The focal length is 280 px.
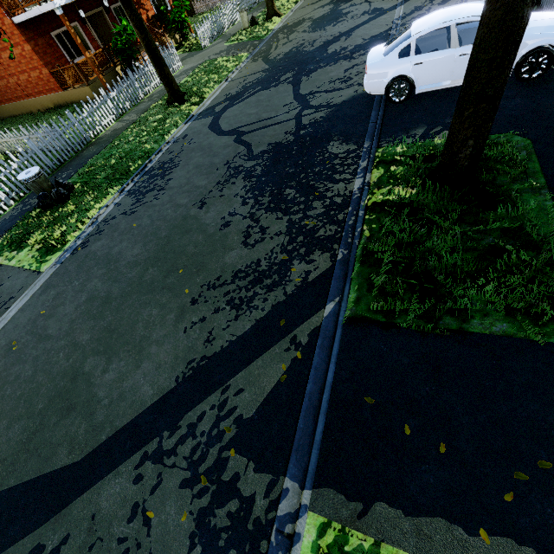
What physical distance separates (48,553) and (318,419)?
3426mm

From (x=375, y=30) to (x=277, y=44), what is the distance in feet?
16.5

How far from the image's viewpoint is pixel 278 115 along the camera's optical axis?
8891 millimetres

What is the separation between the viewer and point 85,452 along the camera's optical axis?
3771 millimetres

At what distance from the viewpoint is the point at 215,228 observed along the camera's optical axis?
610cm

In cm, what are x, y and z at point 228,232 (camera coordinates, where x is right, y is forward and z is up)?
(-104, 591, 95)

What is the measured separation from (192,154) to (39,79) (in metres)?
13.7

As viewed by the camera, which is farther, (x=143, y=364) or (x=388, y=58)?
(x=388, y=58)

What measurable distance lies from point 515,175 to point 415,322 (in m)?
3.36

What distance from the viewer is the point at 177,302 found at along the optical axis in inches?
198

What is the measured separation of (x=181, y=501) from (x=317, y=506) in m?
1.55

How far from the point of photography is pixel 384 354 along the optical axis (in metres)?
3.59

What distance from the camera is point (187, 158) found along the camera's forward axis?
859 cm

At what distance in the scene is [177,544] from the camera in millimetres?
2945

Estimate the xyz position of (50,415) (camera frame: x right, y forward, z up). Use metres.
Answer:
(-3.46, 4.24, -2.13)

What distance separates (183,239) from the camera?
6125 millimetres

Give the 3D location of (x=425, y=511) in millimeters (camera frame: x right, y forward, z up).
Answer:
(1396, 2605, -2202)

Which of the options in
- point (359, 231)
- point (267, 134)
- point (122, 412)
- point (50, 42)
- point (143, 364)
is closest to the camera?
point (122, 412)

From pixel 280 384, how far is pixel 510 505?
2.45 metres

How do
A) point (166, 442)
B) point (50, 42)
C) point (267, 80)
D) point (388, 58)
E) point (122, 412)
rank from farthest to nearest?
point (50, 42) → point (267, 80) → point (388, 58) → point (122, 412) → point (166, 442)

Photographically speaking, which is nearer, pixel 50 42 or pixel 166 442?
pixel 166 442

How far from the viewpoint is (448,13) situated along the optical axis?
6414 mm

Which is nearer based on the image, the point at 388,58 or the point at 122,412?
the point at 122,412
